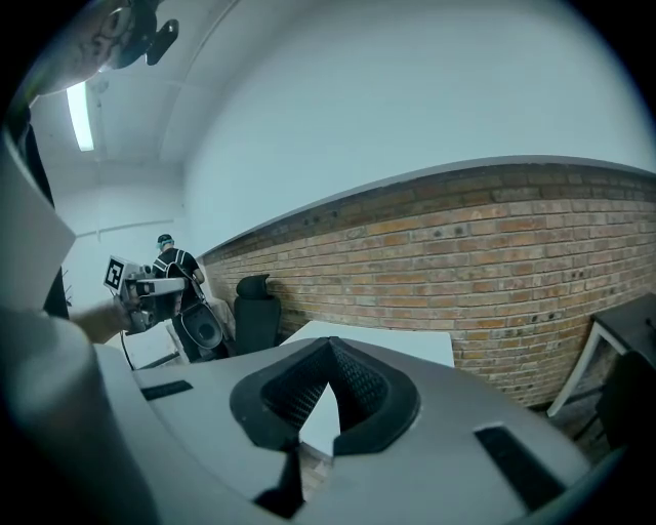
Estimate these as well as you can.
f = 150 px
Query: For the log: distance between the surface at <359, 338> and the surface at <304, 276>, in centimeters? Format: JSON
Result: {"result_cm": 49.2}
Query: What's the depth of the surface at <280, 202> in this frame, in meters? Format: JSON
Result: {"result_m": 0.769}
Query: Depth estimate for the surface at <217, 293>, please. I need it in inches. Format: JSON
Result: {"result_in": 81.3}
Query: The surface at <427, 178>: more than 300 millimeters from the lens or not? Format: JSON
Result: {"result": true}
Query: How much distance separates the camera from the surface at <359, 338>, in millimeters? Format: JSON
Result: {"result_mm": 730}
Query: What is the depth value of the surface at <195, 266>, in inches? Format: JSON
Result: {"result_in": 52.4}
